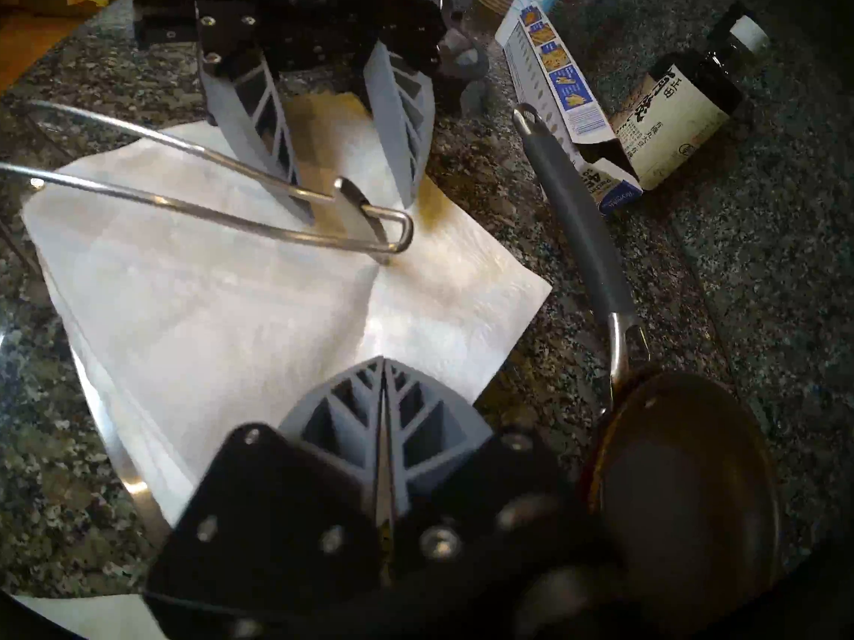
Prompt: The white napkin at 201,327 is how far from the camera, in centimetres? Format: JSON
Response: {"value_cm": 11.0}

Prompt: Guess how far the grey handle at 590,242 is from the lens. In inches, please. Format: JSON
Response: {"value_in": 7.8}

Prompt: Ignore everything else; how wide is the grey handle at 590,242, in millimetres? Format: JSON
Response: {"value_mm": 24}

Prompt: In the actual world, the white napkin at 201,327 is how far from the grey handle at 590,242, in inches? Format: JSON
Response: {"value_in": 7.8}

